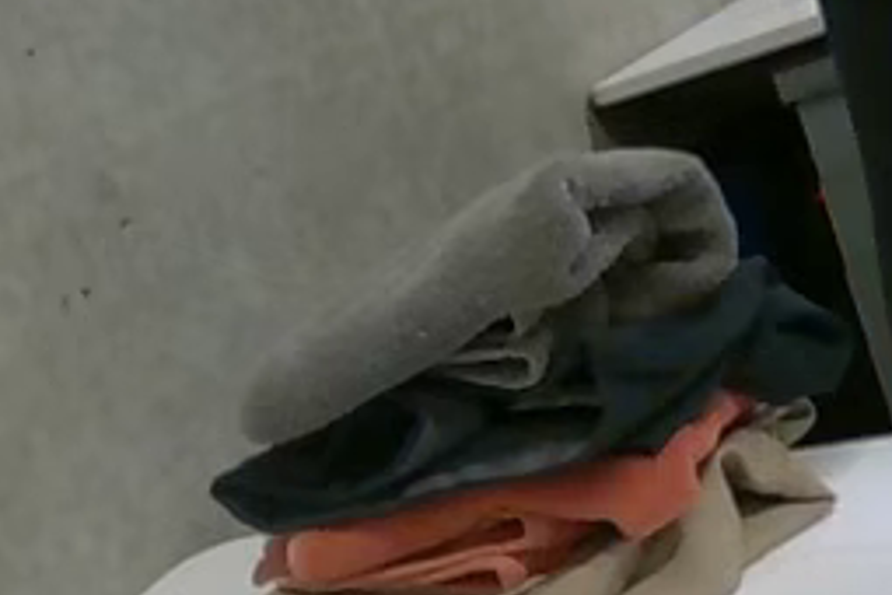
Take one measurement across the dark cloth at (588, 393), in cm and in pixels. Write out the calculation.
Actual span ~ 31.2 cm
Edges: (236, 514), (825, 313)
Span in the image = sqrt((825 - 236)**2 + (514 - 313)**2) = 622 px
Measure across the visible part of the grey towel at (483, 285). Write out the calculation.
Actual span ~ 23.5 cm
Edges: (257, 375), (719, 193)
Span in the image = sqrt((719 - 257)**2 + (375 - 193)**2) = 497 px
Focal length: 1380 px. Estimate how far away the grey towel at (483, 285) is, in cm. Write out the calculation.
Depth = focal length * actual span / span in the image = 1380 * 23.5 / 497 = 65.3 cm
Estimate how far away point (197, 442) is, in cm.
105.4
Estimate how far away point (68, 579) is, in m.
0.923
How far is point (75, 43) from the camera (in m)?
1.036
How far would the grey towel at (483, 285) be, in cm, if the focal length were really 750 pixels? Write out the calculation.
Depth = focal length * actual span / span in the image = 750 * 23.5 / 497 = 35.5 cm
